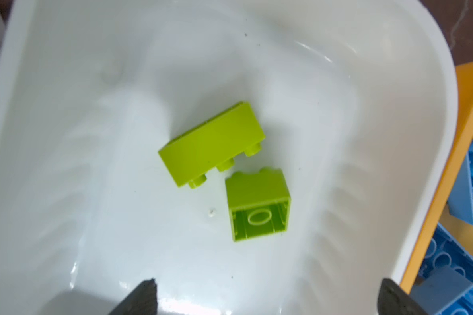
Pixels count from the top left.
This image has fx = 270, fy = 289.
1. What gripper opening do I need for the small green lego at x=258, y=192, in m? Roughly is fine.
0.03 meters.
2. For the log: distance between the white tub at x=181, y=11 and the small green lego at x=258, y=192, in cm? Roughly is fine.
10 centimeters.
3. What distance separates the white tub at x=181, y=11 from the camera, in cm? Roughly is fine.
14 centimeters.
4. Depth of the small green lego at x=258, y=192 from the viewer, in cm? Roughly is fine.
14 centimeters.
